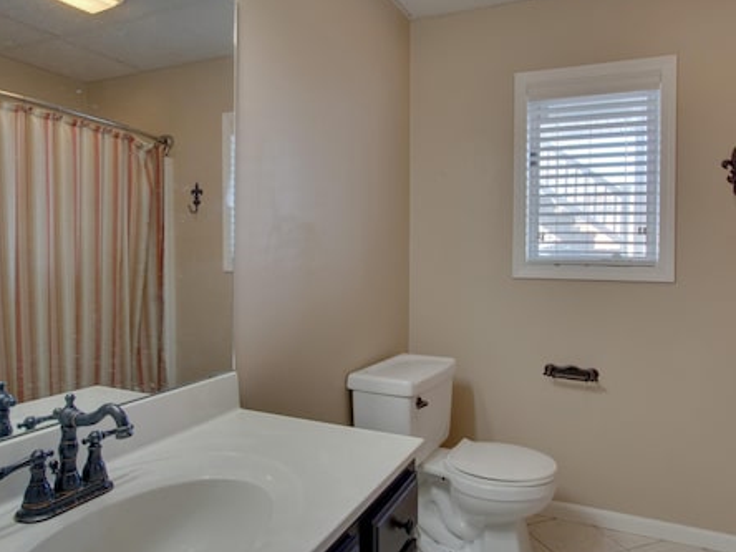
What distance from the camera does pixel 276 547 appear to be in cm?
78

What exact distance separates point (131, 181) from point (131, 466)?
2.06ft

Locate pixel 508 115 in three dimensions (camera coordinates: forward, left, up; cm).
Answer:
(229, -66, 76)

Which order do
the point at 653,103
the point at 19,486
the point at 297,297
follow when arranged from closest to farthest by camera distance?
the point at 19,486 → the point at 297,297 → the point at 653,103

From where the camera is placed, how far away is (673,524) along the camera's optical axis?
2.11 m

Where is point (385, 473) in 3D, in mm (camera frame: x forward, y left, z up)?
(1023, -38, -395)

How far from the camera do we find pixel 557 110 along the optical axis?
7.24 feet

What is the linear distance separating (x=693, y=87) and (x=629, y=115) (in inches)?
10.2

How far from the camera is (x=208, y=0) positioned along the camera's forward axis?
4.28ft

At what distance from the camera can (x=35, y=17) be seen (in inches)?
38.7

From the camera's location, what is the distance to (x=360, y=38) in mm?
2022

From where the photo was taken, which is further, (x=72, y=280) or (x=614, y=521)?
(x=614, y=521)

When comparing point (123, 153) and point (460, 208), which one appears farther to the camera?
point (460, 208)

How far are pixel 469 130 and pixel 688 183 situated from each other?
3.19 feet

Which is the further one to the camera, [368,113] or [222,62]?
[368,113]

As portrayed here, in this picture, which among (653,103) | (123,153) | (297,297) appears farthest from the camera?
(653,103)

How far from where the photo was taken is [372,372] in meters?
2.05

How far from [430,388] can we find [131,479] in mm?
1232

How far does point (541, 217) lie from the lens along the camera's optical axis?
226 centimetres

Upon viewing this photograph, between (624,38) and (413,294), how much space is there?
149 centimetres

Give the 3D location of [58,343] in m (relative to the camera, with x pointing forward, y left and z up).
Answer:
(1.05, 0.62, -0.13)

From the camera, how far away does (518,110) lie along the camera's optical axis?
7.42 ft

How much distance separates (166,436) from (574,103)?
2.05 metres
